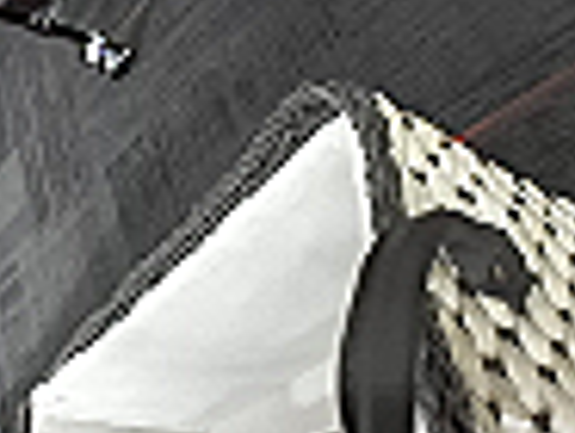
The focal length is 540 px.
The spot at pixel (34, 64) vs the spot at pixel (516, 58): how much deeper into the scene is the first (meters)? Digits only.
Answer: 0.77
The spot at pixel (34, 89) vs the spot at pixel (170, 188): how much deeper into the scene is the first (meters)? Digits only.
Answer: 0.37
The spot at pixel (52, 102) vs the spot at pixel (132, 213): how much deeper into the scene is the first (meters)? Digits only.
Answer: 0.23
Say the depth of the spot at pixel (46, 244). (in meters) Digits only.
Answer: 1.32
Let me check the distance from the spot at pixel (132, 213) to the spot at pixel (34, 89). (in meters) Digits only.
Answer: 0.56
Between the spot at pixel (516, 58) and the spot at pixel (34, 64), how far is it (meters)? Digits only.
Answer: 1.23
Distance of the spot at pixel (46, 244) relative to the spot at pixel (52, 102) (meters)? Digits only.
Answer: 0.35
